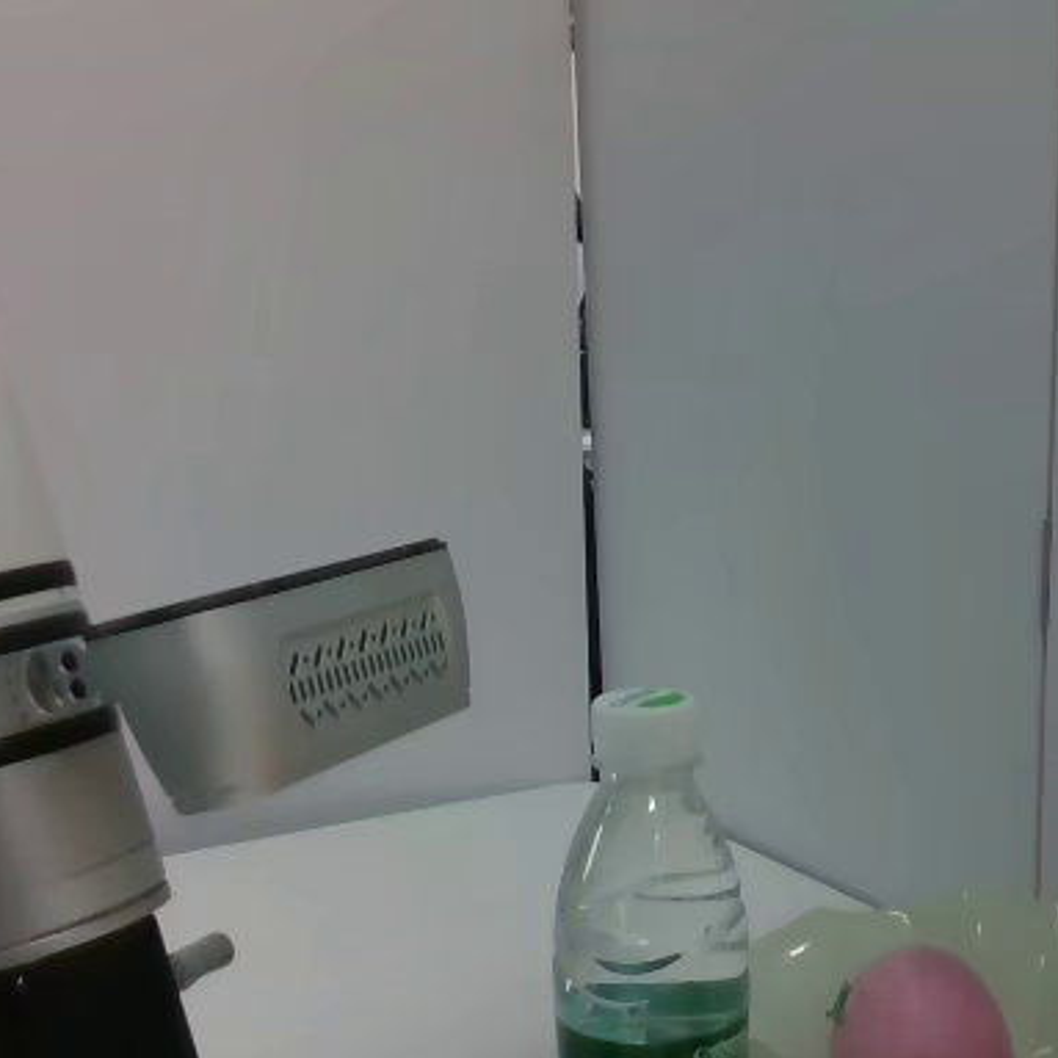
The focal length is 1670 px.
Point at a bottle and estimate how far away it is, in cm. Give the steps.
Pixel: (653, 924)
Edges: (556, 990), (747, 990)
Apparent size = 747 - 556 = 191 px
True size ≈ 5.7 cm
Distance = focal length × true size / apparent size = 1670 × 5.7 / 191 = 49.8 cm
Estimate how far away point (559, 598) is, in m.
1.026
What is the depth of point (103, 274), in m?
0.868
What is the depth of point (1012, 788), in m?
0.728
